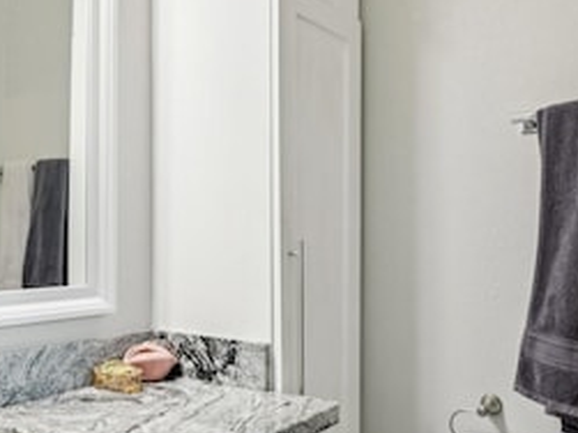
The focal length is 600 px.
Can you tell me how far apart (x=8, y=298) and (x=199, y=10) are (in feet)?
2.49

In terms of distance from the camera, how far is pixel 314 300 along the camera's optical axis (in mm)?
1378

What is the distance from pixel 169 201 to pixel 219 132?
8.9 inches

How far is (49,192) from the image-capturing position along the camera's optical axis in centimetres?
129

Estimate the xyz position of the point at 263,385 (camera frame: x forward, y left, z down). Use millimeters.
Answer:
(1287, 53, 365)

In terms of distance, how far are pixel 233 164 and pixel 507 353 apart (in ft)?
2.48

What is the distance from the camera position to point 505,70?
1.38 m

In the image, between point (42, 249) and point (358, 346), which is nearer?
point (42, 249)

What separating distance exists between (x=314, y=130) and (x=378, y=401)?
71cm

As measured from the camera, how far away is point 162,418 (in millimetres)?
1111

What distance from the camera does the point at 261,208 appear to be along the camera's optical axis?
131 cm

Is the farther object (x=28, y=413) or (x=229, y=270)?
(x=229, y=270)

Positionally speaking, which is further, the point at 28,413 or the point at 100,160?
the point at 100,160

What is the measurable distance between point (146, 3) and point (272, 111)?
1.58 ft

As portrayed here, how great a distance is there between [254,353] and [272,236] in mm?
260

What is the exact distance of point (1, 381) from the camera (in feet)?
3.79

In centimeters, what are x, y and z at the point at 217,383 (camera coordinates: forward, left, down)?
(136, 16, 38)

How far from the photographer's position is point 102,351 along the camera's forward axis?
136 centimetres

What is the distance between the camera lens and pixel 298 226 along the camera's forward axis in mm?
1328

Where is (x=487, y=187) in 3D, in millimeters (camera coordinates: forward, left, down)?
(1397, -465, -66)

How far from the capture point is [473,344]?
1405mm
